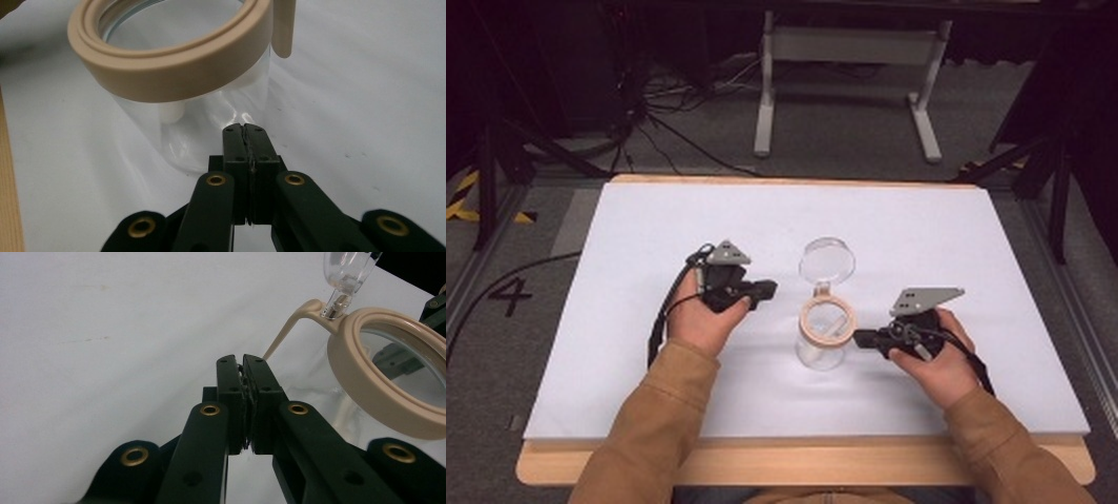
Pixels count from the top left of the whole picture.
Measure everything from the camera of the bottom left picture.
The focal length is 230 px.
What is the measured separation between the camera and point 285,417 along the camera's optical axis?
0.227ft

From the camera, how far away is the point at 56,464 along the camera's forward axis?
137mm

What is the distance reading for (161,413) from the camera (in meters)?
0.171

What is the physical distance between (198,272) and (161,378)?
0.169 meters

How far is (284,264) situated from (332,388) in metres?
0.230

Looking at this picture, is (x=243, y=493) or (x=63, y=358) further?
(x=63, y=358)

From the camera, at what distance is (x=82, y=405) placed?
0.161 meters

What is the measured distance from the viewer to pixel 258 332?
24.8 centimetres

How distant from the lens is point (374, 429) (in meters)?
0.207

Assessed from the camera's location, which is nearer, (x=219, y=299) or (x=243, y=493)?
(x=243, y=493)

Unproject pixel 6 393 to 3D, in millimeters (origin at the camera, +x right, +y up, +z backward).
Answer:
(-147, -11, -154)

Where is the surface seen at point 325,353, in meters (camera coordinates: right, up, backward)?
(0.114, 0.028, -0.254)

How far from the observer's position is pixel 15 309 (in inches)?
7.69

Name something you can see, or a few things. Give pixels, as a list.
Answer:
- ring (386,371)
- lid (349,267)

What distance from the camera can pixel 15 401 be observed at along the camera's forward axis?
6.00 inches

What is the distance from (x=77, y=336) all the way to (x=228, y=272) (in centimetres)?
20.2

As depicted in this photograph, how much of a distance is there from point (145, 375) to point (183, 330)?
6.4 centimetres

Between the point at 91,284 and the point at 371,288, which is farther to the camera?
the point at 371,288
